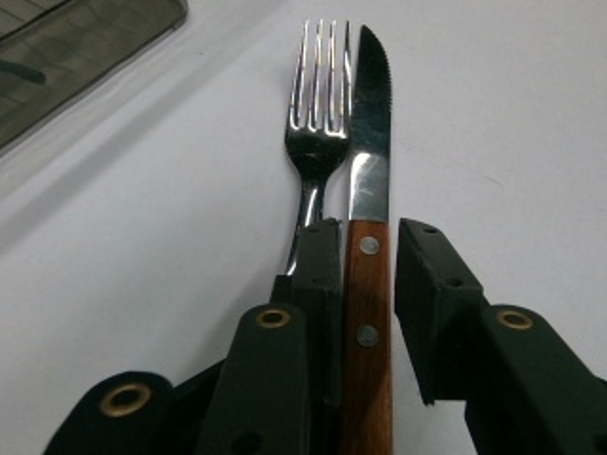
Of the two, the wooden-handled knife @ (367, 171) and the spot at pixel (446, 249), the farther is the wooden-handled knife @ (367, 171).
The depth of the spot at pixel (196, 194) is 5.6 in.
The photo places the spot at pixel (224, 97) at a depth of 6.5 in.
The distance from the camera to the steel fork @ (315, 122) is 6.1 in.
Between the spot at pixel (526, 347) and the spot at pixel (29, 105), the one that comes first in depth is the spot at pixel (526, 347).
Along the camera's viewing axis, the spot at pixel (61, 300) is 4.9 in out.
